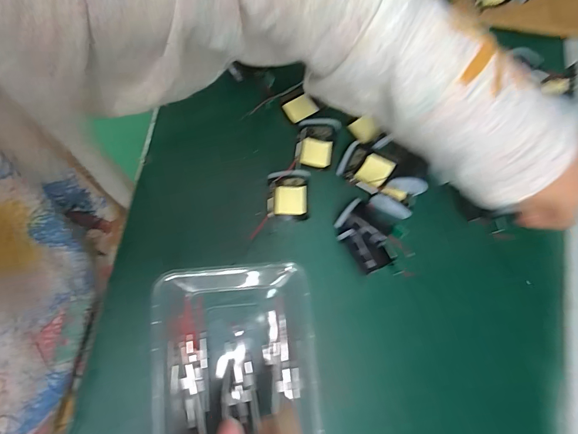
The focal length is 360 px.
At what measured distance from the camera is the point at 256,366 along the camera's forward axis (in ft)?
0.96

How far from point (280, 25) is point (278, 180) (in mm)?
136

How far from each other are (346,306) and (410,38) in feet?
0.70

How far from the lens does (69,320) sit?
0.24 metres

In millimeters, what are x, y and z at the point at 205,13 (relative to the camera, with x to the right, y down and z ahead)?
(-45, -108, 190)

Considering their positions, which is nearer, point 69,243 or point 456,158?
point 69,243

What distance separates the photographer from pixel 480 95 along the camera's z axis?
22.5 centimetres

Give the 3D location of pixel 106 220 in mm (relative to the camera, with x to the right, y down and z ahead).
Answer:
(-157, 4, 298)

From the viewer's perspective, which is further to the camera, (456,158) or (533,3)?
(533,3)

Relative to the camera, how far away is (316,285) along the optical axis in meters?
0.33

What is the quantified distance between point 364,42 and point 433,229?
0.19m

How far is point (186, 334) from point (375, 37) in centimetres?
25.4

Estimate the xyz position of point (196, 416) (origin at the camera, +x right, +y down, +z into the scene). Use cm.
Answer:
(-7.2, 15.5, 27.5)

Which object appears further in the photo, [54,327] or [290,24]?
[54,327]

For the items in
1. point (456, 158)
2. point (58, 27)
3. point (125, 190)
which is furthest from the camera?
point (125, 190)

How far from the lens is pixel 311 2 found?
19.9 cm

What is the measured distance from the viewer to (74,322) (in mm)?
250

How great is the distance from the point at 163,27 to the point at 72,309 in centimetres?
19.6

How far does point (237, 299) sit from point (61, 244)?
143mm

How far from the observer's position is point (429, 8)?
0.21 metres

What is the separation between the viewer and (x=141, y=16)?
172mm

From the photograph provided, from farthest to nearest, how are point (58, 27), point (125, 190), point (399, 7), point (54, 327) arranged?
1. point (125, 190)
2. point (54, 327)
3. point (399, 7)
4. point (58, 27)

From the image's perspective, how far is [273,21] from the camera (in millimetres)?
211
